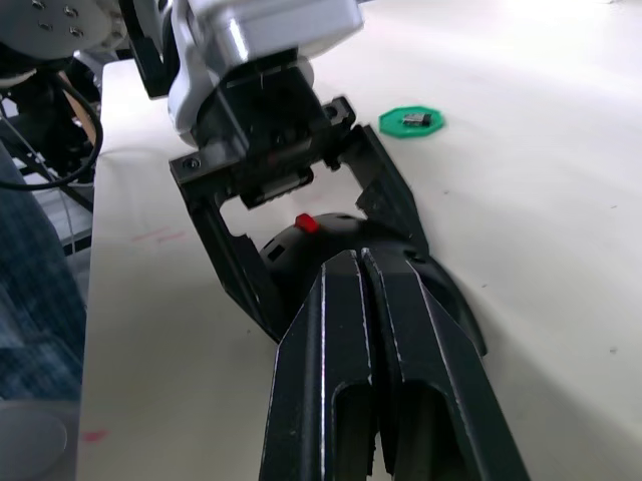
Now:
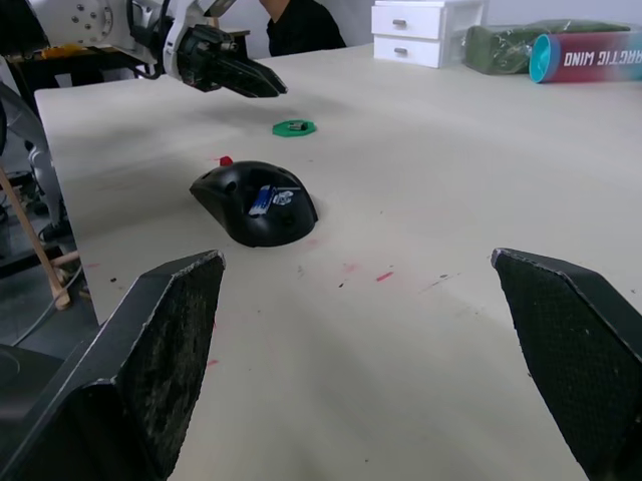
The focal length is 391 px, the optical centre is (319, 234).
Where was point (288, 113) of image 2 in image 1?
[402, 93]
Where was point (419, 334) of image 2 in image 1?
out of view
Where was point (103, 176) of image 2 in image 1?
[147, 211]
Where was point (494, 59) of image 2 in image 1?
out of view
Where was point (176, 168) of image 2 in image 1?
hidden
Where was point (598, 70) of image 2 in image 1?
out of view
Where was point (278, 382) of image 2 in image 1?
out of view
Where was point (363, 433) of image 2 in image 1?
out of view
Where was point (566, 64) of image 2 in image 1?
out of view
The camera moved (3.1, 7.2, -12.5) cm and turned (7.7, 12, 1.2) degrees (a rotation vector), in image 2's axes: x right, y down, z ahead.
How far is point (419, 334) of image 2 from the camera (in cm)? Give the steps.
Match in image 1: out of view, so can't triangulate
Depth ≈ 17.3 cm
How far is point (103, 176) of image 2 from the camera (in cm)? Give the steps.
Match in image 1: (147, 211)
Lens distortion: small
Corrected for the turn = (147, 211) rotated by (-7.7, -12, -1.2) degrees = (37, 269)
Shift in y = 269 - 176 = 93 px
Pixels from centre = 269 - 234 = 35 px
Depth = (focal length · move down - pixels from centre · move ahead) / shift = (391 · 7.2 - 35 · (-12.5)) / 93 = (2815.2 - (-437.5)) / 93 = 3252.7 / 93 = 35.0 cm
